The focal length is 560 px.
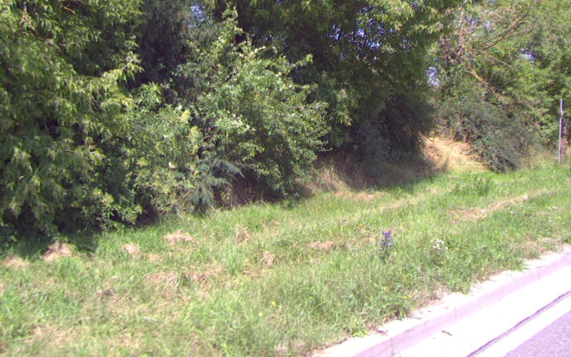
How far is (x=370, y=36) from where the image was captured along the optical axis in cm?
1376

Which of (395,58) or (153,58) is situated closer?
(153,58)

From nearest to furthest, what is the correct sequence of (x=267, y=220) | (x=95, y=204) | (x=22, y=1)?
(x=22, y=1) < (x=95, y=204) < (x=267, y=220)

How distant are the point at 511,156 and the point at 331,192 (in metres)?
8.95

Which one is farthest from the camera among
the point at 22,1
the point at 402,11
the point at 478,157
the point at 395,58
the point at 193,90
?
the point at 478,157

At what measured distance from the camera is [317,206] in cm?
1072

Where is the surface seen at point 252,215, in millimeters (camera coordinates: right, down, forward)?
(-543, 563, 8947)

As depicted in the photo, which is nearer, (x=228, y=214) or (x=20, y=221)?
(x=20, y=221)

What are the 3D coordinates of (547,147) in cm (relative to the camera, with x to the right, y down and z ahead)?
(1047, -127, 2456)

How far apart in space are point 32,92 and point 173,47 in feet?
12.2

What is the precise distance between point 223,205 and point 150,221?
1.86 meters

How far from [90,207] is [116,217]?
29.9 inches

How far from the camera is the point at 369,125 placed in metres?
14.3

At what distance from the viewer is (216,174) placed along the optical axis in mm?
9674

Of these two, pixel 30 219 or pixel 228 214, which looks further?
pixel 228 214

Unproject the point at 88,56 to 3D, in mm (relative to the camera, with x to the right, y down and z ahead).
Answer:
(-2746, -1634, 7383)

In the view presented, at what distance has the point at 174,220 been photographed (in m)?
8.27

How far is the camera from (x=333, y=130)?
13.4m

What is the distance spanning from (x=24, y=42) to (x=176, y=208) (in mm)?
3779

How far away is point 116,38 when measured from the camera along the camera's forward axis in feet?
26.2

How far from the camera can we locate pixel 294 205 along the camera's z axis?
10721mm

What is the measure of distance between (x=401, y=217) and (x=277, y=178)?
8.46 feet

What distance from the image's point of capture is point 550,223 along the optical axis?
8452mm
